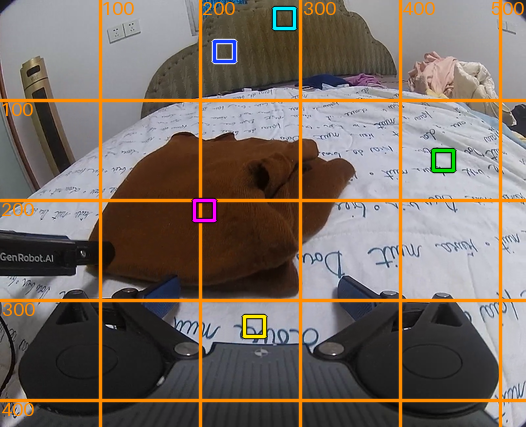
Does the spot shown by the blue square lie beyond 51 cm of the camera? Yes.
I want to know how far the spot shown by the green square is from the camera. 26.0 cm.
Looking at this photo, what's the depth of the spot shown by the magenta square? 19.4 cm.
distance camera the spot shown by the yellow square 14.0 cm.
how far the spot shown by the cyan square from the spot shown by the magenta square 154.8 cm.
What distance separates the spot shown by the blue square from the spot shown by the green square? 126.5 cm.
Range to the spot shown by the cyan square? 111.6 cm.
